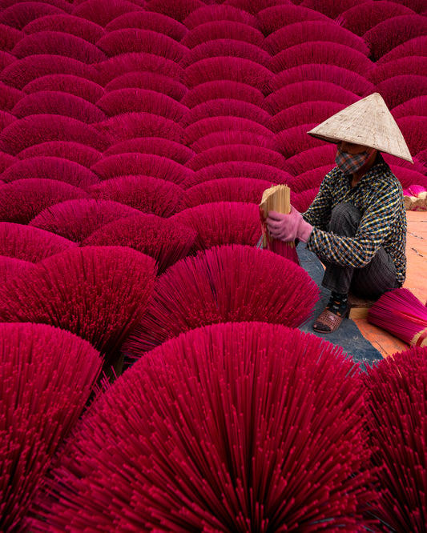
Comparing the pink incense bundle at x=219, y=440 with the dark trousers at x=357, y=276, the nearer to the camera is the pink incense bundle.
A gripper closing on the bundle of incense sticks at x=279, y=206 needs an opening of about 0.12 m.
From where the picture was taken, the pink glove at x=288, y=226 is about 1.91 m away.
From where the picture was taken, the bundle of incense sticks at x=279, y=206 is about 1.86 m away.
